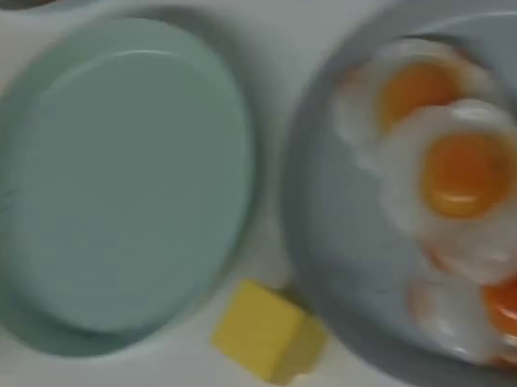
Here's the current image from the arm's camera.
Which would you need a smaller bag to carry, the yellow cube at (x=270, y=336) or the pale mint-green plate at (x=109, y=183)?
the yellow cube
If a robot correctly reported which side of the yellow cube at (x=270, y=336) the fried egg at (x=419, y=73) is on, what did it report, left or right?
right
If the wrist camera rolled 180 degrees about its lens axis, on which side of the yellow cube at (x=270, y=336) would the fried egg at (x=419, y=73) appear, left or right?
left
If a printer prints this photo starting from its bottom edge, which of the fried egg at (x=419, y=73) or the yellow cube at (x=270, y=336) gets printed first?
the yellow cube
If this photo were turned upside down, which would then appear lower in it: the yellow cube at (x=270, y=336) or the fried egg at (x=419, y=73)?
the fried egg
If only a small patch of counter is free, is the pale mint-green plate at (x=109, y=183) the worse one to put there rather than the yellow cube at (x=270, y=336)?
yes
